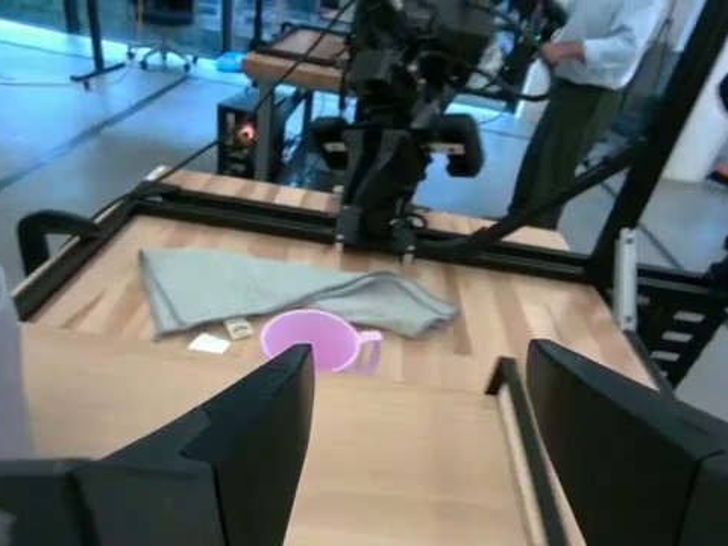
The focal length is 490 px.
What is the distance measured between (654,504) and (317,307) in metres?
0.551

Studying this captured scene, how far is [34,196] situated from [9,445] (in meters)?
2.652

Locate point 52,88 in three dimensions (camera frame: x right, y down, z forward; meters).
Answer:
(-2.334, -1.381, 3.706)

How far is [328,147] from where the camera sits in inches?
21.29

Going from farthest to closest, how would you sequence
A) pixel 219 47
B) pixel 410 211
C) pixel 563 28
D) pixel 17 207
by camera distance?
pixel 219 47
pixel 17 207
pixel 563 28
pixel 410 211

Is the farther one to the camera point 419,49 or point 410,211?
point 410,211

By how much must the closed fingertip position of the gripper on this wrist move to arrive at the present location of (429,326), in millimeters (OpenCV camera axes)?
(72, 49, 519)

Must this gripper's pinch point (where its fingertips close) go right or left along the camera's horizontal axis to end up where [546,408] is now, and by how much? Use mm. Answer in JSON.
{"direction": "right", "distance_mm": 23}

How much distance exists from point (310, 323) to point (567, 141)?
2.249 meters

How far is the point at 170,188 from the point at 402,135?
46.3 cm

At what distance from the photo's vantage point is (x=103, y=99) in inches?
146.07

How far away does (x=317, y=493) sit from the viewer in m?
0.248

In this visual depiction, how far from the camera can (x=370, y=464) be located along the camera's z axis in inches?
10.56

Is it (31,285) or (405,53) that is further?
(31,285)

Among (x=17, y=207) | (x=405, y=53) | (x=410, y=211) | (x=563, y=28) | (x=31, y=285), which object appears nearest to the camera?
(x=405, y=53)

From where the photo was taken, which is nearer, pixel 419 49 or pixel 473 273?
pixel 419 49

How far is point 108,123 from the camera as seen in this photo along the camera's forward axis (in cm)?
333.1

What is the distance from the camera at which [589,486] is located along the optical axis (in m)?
0.080

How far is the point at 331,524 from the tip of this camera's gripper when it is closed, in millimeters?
165

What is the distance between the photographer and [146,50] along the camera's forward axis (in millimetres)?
4545

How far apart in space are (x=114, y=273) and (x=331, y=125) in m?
0.330

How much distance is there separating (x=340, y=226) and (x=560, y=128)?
1942mm

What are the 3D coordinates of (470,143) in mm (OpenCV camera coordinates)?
(100, -121, 457)

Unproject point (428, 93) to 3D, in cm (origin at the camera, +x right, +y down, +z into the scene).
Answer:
(6.5, -18.1, 49.6)

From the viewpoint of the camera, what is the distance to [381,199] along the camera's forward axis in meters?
0.497

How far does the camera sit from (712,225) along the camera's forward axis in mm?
3619

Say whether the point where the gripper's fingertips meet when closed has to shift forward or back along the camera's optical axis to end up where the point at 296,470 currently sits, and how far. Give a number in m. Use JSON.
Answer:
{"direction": "back", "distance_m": 0.018}
